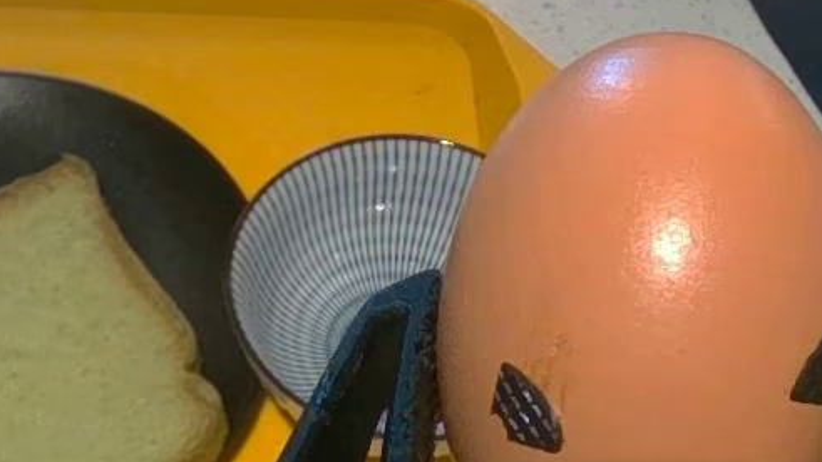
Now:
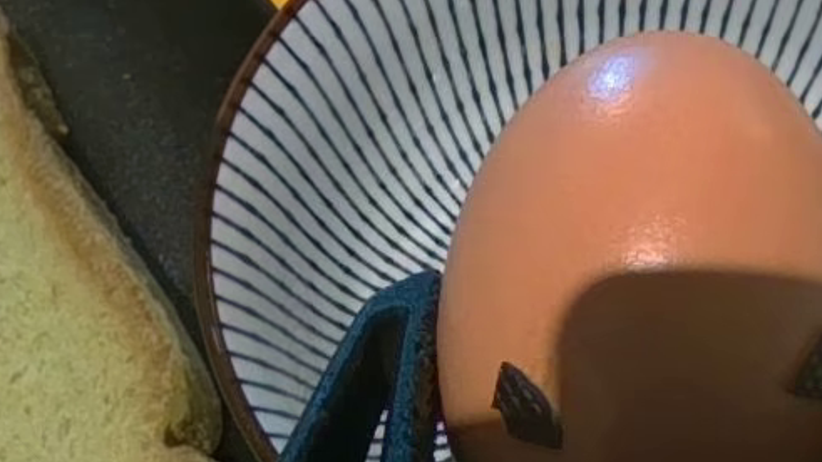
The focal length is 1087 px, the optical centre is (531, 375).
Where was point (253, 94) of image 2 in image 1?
[248, 222]
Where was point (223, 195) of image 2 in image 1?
[235, 260]
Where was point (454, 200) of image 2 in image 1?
[319, 277]
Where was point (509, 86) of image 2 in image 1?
[349, 228]
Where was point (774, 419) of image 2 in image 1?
on the gripper
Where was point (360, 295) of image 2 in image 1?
[279, 312]
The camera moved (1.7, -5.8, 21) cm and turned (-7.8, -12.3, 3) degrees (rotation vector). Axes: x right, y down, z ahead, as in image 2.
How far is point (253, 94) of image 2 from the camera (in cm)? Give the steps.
In image 1: (248, 222)
Lens distortion: small
Corrected for the turn = (248, 222) rotated by (7.8, 12.3, -3) degrees = (472, 83)
Disparity in x = 472 - 253 = 219 px
Pixels from centre = 472 - 531 = -59 px
Depth = (focal length * move right - pixels from centre * move ahead) / disparity = (1087 * 1.7 - (-59) * 21) / 219 = (1847.9 - (-1239)) / 219 = 3086.9 / 219 = 14.1 cm
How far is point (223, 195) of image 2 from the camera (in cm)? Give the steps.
In image 1: (235, 260)
Lens distortion: small
Corrected for the turn = (235, 260) rotated by (7.8, 12.3, -3) degrees = (462, 123)
Disparity in x = 462 - 223 = 239 px
Pixels from centre = 462 - 531 = -69 px
Depth = (focal length * move right - pixels from centre * move ahead) / disparity = (1087 * 1.7 - (-69) * 21) / 239 = (1847.9 - (-1449)) / 239 = 3296.9 / 239 = 13.8 cm
